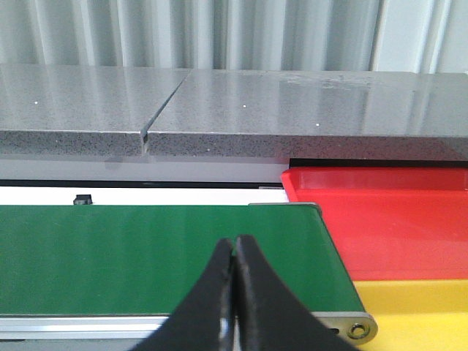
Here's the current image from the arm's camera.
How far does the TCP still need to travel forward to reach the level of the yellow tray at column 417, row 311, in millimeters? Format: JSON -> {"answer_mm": 159}
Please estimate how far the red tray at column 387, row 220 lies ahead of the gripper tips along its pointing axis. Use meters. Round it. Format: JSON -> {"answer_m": 0.32}
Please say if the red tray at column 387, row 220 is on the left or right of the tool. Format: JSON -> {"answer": "right"}
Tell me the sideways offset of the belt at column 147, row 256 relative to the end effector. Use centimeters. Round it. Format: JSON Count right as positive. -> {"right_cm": -7}
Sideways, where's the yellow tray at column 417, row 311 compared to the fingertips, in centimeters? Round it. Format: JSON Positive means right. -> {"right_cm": 16}
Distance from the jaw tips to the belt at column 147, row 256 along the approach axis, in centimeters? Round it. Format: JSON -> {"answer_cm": 16}
